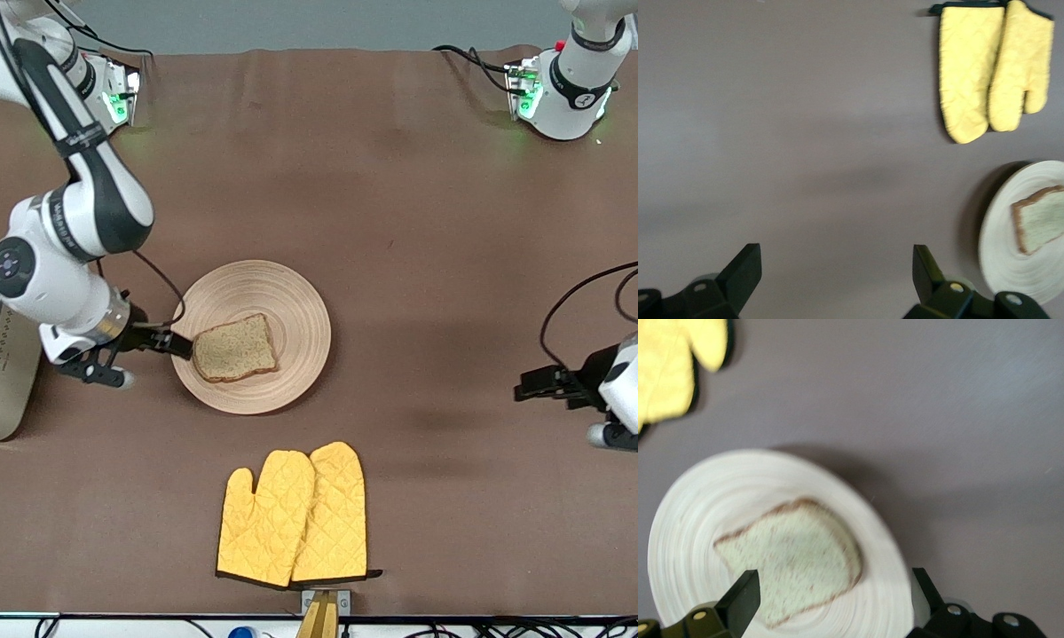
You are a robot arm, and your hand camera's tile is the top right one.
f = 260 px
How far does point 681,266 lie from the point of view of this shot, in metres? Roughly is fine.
0.35m

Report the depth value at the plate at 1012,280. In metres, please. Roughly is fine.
0.56m

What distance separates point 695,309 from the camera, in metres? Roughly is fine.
0.09m

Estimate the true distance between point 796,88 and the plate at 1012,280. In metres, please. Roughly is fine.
0.60m

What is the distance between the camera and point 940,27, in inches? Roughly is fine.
16in

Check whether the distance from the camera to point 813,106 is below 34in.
yes

